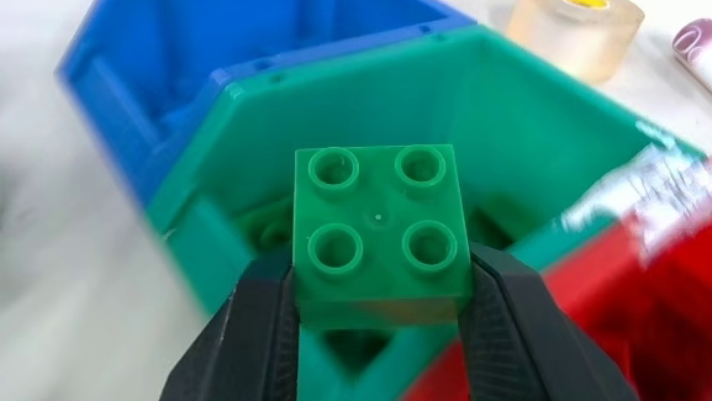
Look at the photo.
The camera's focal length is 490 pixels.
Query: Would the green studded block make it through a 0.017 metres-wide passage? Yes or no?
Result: No.
